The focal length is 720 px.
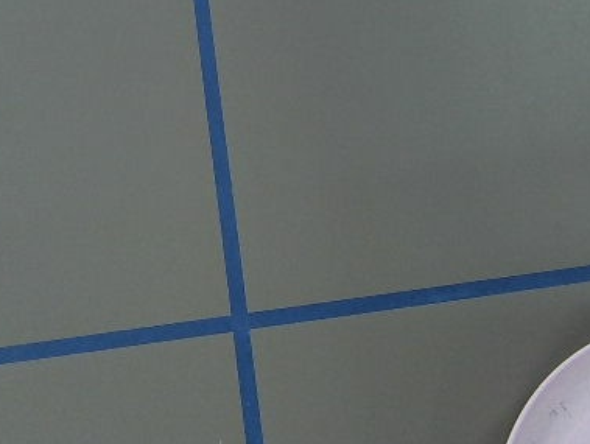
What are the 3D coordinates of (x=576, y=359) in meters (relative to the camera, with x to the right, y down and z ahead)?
(0.161, 0.078, 0.413)

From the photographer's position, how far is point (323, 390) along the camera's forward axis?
0.429m

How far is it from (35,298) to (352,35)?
26.0 cm

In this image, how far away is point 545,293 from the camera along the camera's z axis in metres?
0.444

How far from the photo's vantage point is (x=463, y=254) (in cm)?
44.7

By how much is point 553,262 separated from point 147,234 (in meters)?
0.251

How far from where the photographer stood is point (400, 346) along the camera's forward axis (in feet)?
1.427

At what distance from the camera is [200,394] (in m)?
0.427

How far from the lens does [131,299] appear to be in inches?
17.24

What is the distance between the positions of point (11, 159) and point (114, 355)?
0.140 meters

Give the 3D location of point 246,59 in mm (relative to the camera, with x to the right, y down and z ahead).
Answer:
(-31, -105, 471)

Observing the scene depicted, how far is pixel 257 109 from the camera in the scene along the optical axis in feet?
1.521

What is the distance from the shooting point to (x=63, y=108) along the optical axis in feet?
1.516

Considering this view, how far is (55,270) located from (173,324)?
0.262 feet

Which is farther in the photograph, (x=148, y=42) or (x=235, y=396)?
(x=148, y=42)

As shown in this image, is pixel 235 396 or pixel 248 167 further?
pixel 248 167

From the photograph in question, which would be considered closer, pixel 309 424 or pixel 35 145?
pixel 309 424

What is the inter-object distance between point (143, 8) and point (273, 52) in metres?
0.091

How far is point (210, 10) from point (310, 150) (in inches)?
4.59

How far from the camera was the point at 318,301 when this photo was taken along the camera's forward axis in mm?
439

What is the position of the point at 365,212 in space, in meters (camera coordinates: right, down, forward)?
(0.044, -0.006, 0.451)
